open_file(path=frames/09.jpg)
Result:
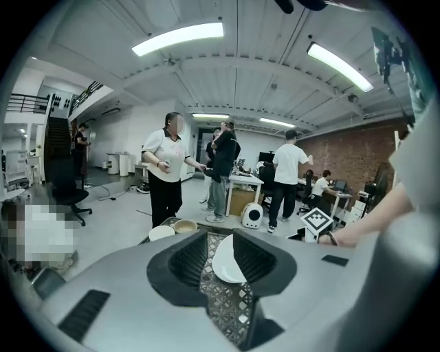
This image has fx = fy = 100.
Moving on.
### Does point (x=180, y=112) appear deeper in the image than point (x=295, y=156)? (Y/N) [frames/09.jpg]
Y

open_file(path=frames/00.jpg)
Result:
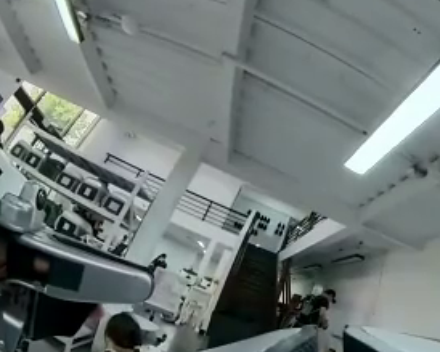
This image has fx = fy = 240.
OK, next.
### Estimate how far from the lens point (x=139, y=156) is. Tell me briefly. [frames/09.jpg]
It's 9.6 ft away.

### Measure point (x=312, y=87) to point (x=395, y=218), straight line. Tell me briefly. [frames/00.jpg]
It comes to 7.3 ft.

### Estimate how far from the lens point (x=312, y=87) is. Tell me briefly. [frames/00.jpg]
I'd estimate 6.3 ft.

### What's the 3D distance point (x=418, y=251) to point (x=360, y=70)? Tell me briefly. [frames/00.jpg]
The distance is about 10.2 ft.

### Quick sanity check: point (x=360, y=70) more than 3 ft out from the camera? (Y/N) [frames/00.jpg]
Y

